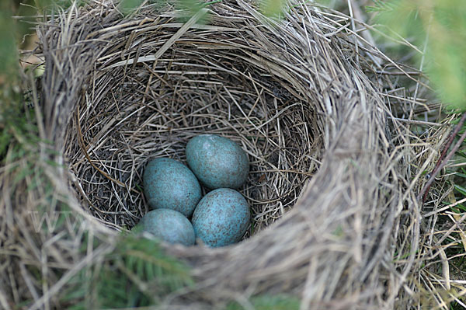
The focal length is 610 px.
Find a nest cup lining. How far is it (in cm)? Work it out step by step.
Location: (183, 114)
Edge pixels: (67, 130), (316, 126)
Span in pixels = sqrt((316 - 67)^2 + (130 - 126)^2) = 249 px
True span: about 10.6 cm
Distance = focal length * true span / span in pixels = 610 * 10.6 / 249 = 26.0 cm
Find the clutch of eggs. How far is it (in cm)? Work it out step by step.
Location: (186, 194)
Edge pixels: (157, 237), (241, 148)
Span in pixels = sqrt((241 - 157)^2 + (237 - 148)^2) = 122 px
True span: about 5.0 cm
Distance = focal length * true span / span in pixels = 610 * 5.0 / 122 = 25.0 cm
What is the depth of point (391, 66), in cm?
25.9
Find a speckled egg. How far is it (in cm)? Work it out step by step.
Location: (217, 161)
Edge pixels: (188, 144), (246, 178)
Span in pixels = sqrt((246 - 188)^2 + (178 - 144)^2) = 67 px
True span: about 2.9 cm
Distance = focal length * true span / span in pixels = 610 * 2.9 / 67 = 26.4 cm
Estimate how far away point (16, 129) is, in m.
0.198
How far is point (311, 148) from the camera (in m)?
0.243
